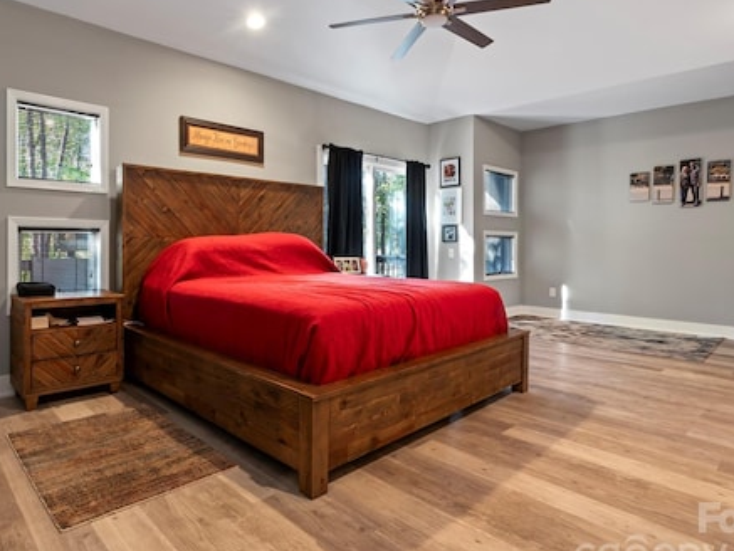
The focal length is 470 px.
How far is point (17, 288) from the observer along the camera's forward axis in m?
2.98

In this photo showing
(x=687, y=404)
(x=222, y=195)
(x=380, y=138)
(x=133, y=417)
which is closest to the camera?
(x=133, y=417)

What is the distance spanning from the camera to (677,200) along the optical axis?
5.85 metres

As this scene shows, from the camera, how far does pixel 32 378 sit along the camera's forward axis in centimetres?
285

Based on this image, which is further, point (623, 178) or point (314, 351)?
point (623, 178)

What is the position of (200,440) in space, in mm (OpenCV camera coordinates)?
(-904, 883, 2521)

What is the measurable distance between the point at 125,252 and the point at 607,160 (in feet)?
19.6

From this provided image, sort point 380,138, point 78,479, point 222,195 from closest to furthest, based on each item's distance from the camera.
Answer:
point 78,479 → point 222,195 → point 380,138

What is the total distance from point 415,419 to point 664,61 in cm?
434

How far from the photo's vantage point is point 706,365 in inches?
170

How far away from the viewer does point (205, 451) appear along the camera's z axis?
2405mm

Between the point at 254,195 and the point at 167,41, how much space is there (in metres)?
1.52

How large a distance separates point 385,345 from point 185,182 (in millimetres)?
2450

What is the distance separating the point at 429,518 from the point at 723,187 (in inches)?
221

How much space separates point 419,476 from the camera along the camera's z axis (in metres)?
2.25

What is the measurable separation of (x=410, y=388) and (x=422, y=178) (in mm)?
4460

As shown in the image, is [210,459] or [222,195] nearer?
[210,459]

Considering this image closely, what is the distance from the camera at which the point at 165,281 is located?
3.34 meters

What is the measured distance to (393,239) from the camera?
6.35 metres

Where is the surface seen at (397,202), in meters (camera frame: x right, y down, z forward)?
(0.39, -1.02, 6.36)

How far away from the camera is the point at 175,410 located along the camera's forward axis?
9.62 feet

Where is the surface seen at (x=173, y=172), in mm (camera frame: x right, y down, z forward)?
(-1634, -875, 3764)

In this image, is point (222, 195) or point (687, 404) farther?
point (222, 195)
